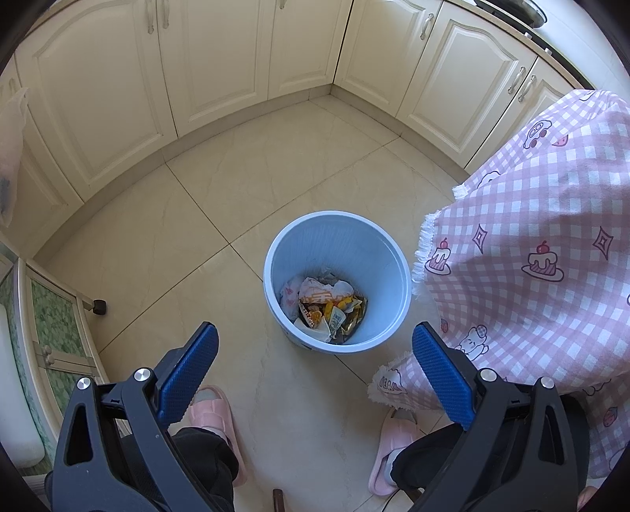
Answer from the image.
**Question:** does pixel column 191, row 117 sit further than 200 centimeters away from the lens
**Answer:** no

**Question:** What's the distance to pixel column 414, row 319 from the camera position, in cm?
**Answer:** 64.2 centimeters

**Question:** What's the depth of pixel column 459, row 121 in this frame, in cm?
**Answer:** 76.7 centimeters

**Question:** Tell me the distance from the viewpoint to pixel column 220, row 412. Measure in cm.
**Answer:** 42.5 centimeters

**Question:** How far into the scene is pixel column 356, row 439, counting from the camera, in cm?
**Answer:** 47.3 centimeters

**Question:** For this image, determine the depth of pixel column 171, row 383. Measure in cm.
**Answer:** 6.1 centimeters

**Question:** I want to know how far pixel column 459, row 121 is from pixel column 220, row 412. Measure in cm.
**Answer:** 125.9 centimeters

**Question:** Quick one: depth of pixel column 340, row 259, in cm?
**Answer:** 53.9 centimeters

